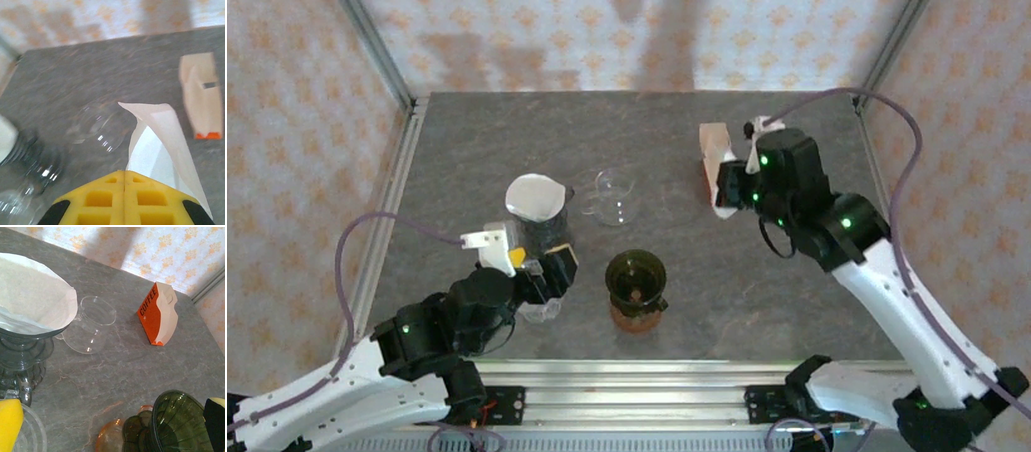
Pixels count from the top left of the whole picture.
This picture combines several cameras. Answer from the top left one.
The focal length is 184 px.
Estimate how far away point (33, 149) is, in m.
0.40
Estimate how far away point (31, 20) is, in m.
0.65
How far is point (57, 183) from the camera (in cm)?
45.7
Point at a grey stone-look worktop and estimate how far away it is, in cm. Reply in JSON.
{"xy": [91, 70], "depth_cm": 61.2}
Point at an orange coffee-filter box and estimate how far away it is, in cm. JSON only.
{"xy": [201, 96], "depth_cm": 34.1}
